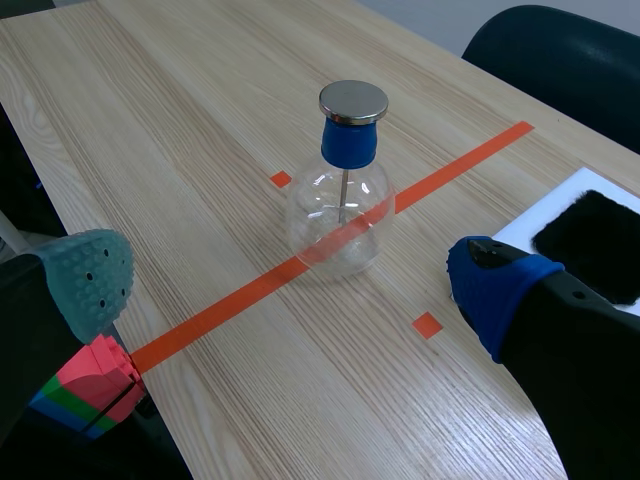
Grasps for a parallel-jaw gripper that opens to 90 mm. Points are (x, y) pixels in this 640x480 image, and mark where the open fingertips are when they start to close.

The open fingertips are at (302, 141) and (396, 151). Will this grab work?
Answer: Yes

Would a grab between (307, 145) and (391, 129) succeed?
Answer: Yes

